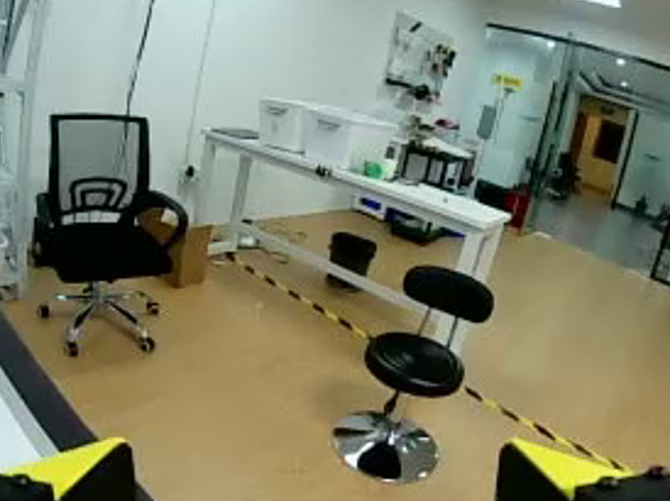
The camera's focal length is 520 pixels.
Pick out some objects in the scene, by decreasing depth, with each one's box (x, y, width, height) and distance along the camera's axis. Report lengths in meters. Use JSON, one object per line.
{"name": "black trash can", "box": [325, 232, 52, 59], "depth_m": 2.848}
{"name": "white storage bin", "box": [259, 98, 47, 54], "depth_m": 2.398}
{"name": "black office chair", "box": [37, 112, 151, 245], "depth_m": 1.956}
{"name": "white workbench", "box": [196, 130, 313, 212], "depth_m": 1.843}
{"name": "black office chair", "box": [333, 266, 161, 218], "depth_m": 1.702}

